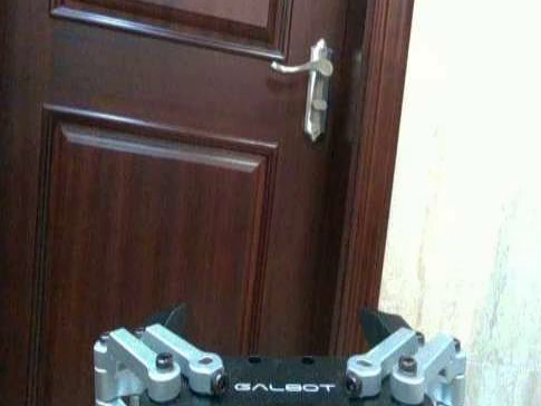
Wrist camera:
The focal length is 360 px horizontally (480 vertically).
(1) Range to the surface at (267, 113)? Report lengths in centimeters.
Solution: 71.6 centimeters.
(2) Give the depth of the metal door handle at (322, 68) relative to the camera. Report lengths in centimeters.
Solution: 68.8 centimeters.
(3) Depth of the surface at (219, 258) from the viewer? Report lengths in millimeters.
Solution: 725 millimeters.
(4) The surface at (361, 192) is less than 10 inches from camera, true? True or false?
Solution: False.
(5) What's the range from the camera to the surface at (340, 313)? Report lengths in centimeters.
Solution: 65.4 centimeters.
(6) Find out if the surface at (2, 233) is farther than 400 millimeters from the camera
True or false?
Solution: True.
